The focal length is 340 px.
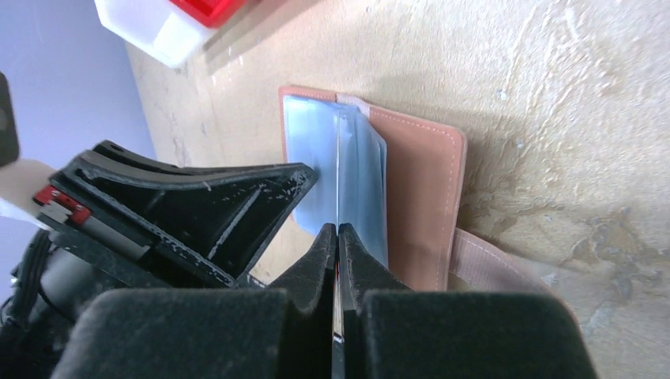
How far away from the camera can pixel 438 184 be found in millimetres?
154

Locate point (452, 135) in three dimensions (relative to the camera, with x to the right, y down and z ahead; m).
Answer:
(0.045, -0.025, 0.141)

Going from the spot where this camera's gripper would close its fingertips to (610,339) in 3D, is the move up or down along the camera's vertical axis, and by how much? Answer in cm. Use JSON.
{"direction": "down", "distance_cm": 3.7}

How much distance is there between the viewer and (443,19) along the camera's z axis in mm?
137

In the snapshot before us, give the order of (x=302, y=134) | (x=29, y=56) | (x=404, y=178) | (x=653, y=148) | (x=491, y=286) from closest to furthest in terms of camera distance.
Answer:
(x=653, y=148), (x=491, y=286), (x=404, y=178), (x=302, y=134), (x=29, y=56)

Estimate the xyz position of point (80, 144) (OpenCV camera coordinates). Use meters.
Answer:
(-0.494, -0.097, 0.644)

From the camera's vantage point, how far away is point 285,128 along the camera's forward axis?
0.795ft

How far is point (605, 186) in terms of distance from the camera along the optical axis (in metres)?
0.11

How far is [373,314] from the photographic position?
0.107ft

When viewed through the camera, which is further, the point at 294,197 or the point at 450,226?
the point at 294,197

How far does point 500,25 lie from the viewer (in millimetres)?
121

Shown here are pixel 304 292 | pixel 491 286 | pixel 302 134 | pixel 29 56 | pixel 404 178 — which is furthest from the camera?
pixel 29 56

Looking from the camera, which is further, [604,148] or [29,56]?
[29,56]

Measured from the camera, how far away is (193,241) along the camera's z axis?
0.18 meters

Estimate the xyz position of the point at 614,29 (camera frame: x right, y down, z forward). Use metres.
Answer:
(0.078, -0.048, 0.097)

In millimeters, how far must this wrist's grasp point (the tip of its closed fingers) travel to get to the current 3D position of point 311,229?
97

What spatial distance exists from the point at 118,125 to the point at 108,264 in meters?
0.64

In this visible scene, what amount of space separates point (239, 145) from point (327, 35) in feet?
0.57

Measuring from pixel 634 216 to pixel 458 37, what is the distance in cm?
8.7

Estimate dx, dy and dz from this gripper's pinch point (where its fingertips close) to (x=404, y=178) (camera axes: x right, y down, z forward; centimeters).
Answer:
(3.3, -2.3, 2.1)

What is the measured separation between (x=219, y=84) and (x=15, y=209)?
220 mm

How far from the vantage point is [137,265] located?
0.537 ft

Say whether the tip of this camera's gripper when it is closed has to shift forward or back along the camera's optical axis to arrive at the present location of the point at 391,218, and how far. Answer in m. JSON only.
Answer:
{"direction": "forward", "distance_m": 0.037}

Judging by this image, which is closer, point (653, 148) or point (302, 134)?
point (653, 148)

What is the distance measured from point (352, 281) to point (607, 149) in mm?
91

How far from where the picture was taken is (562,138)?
11.5 cm

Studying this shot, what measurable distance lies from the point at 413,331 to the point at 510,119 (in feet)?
0.39
